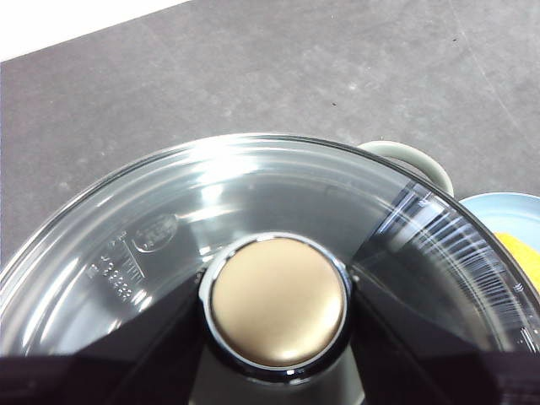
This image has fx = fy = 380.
Quick one: depth of the lid at (170, 212)?
(A) 0.177 m (B) 0.087 m
A
So how far away from us is the surface at (490, 101) in this picture?
(A) 0.453 m (B) 0.276 m (C) 1.221 m (D) 0.743 m
A
the surface at (223, 220) further from lens than the surface at (23, 157)
(A) No (B) Yes
A
Does the surface at (127, 34) appear deeper in the image than the surface at (389, 360)?
(A) Yes (B) No
A
Is the surface at (272, 72) out past 0.94 m from the camera?
(A) No (B) Yes
A
how far between the surface at (23, 157) and the lid at (170, 212)
(A) 0.532 m (B) 0.935 m (C) 0.303 m
C
distance camera the surface at (503, 143)
(A) 0.120 m (B) 0.776 m (C) 0.416 m (D) 0.223 m
C
